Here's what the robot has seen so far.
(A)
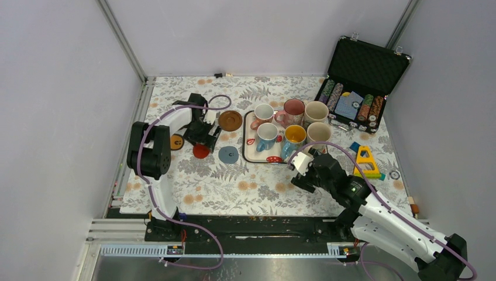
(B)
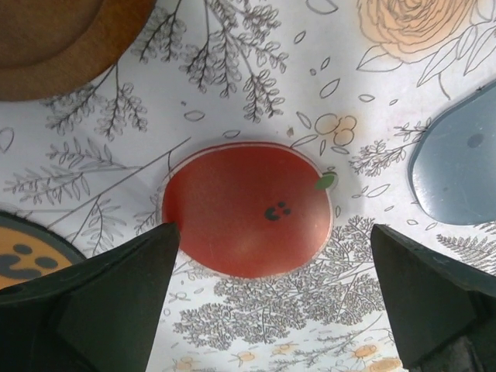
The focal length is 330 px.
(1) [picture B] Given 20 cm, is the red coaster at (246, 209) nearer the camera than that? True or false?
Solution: True
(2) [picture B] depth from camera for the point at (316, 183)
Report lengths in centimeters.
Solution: About 14.4 cm
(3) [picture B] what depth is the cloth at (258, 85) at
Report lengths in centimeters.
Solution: About 11.7 cm
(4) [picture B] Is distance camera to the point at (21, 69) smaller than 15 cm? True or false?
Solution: True
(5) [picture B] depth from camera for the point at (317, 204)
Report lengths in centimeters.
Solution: About 15.2 cm
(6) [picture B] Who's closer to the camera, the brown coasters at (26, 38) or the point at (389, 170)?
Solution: The brown coasters at (26, 38)
